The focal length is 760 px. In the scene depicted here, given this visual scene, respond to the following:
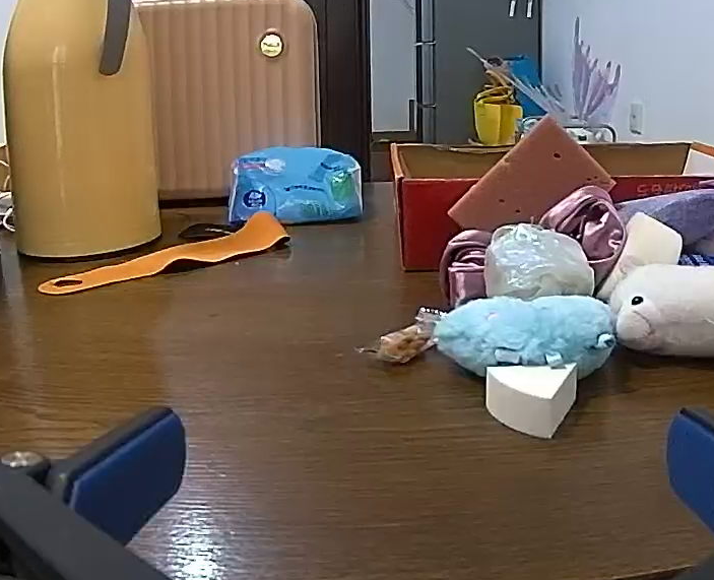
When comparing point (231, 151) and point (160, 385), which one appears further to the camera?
point (231, 151)

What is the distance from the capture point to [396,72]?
16.185 ft

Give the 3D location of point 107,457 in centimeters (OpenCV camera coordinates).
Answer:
(-4.1, 2.7, 11.6)

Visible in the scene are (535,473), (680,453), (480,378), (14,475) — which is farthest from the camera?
(480,378)

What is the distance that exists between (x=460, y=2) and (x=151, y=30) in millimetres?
2700

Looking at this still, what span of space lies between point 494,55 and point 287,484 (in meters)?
3.235

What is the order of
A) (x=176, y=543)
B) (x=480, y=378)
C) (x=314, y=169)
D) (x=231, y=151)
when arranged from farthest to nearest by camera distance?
1. (x=231, y=151)
2. (x=314, y=169)
3. (x=480, y=378)
4. (x=176, y=543)

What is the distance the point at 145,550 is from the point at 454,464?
12.7cm

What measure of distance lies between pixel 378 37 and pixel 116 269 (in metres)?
4.602

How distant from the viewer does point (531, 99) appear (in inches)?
108.09

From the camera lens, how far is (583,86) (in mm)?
2663

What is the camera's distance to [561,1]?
286.5 cm

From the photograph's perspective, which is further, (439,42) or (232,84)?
(439,42)

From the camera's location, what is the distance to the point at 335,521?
0.875 ft

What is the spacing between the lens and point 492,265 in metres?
0.432

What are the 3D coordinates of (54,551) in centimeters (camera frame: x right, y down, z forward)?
(-3.4, 2.9, 7.6)

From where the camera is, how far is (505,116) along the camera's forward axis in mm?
2933

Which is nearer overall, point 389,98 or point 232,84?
point 232,84

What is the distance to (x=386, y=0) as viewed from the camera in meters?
4.800

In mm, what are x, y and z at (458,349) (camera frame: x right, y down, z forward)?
(50, 30, 371)

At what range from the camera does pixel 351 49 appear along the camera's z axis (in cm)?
490.1

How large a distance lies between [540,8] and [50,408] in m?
3.271

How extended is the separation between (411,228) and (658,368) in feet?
0.787
